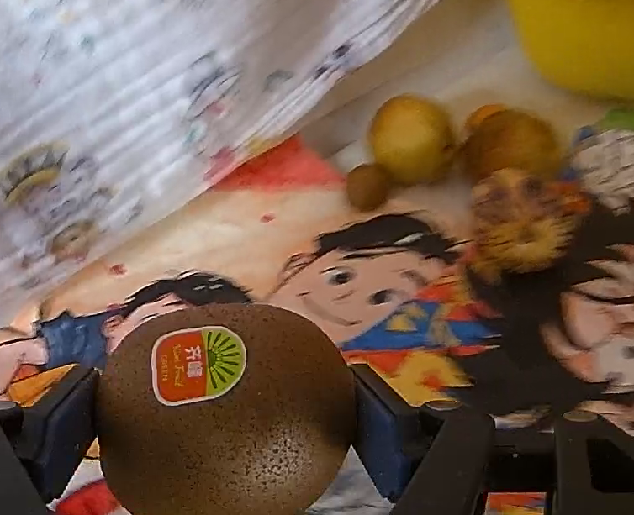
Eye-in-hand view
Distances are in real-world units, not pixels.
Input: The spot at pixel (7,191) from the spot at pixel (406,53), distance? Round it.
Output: 31 cm
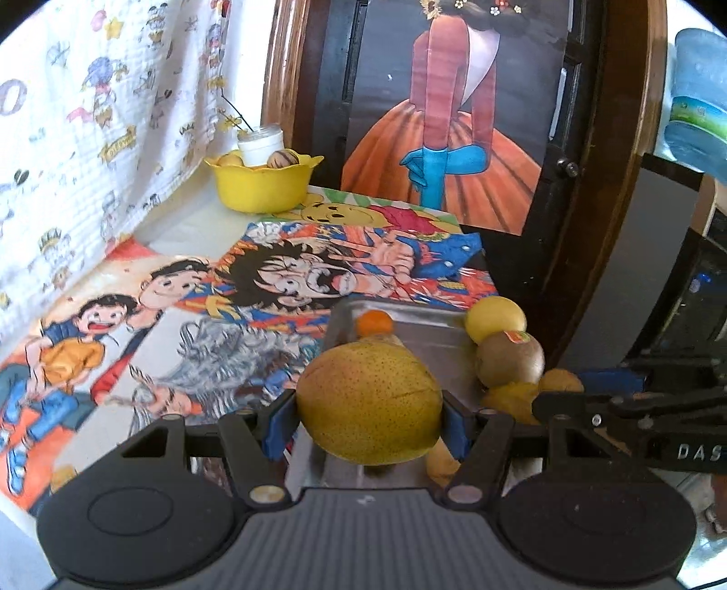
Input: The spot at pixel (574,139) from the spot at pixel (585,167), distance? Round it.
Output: 10 cm
